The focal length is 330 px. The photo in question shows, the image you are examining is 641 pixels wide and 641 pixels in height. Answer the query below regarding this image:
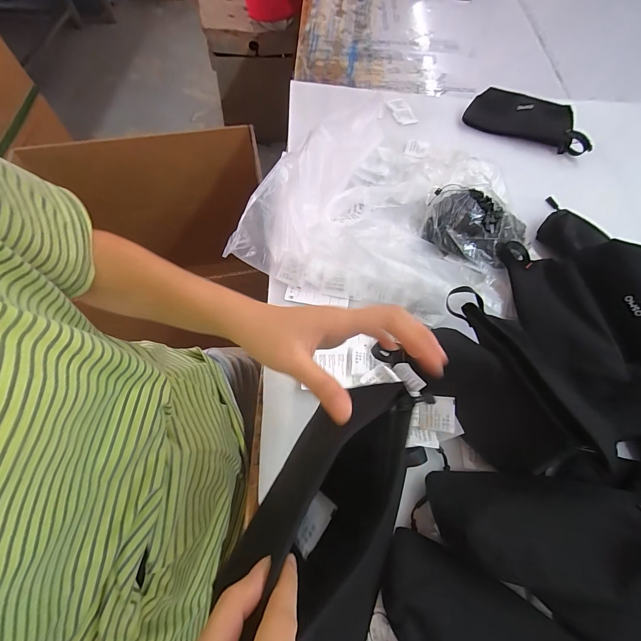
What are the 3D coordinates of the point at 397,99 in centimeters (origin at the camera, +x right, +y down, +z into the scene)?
(15.9, -45.7, 68.4)

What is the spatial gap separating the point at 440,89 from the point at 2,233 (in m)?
0.836

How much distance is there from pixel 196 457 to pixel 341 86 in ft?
2.513

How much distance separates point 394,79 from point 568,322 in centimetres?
65.5

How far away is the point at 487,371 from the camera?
0.341 m

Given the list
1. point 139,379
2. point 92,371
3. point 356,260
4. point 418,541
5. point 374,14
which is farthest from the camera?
point 374,14

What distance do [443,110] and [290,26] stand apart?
42.47 inches

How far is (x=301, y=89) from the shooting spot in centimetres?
73.8

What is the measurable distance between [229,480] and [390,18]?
3.655ft

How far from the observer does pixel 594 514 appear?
291 mm

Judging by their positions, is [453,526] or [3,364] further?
[453,526]

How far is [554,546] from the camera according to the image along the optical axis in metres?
0.270

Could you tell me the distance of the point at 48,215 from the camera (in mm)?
261

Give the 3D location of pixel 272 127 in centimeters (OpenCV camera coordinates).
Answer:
(-25.5, -102.4, 175.2)

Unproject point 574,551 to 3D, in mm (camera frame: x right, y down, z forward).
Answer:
(207, 188, 267)

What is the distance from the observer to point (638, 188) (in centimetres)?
79.7

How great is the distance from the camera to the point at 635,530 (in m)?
0.279

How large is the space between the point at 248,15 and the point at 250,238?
1.531 metres

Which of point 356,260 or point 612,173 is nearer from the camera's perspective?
point 356,260

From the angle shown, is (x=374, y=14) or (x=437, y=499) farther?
(x=374, y=14)

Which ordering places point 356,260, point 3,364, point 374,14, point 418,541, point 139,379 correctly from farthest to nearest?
point 374,14
point 356,260
point 418,541
point 139,379
point 3,364

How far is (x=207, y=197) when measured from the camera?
1097mm

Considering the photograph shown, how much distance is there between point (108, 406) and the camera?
0.256 m
